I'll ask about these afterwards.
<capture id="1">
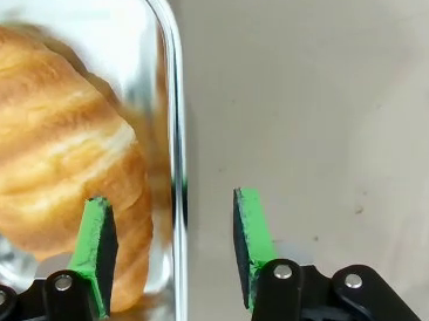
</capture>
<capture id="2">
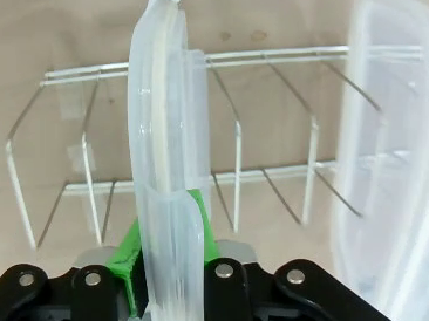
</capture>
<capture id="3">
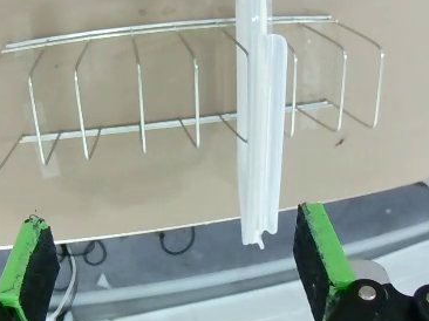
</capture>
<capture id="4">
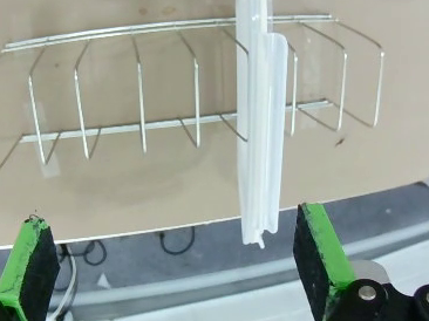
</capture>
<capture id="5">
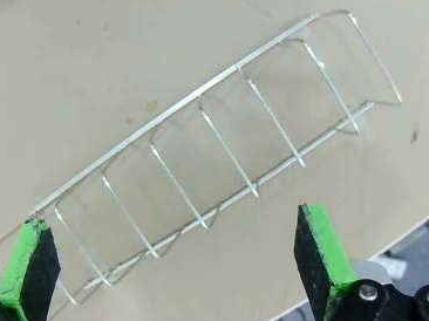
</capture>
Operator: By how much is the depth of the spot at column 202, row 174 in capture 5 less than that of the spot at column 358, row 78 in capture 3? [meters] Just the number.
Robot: 0.062
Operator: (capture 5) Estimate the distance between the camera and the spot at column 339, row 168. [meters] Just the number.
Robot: 0.353
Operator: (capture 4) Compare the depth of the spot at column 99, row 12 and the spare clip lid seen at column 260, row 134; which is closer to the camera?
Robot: spare clip lid seen at column 260, row 134
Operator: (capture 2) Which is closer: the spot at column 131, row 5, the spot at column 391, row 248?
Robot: spot at column 391, row 248
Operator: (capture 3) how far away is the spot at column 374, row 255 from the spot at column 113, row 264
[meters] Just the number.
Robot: 1.103
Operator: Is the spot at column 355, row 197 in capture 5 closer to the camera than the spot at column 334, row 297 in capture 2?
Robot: No
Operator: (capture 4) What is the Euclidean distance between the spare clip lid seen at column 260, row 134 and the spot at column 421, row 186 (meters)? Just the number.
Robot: 1.731
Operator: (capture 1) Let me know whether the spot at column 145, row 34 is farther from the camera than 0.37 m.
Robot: No
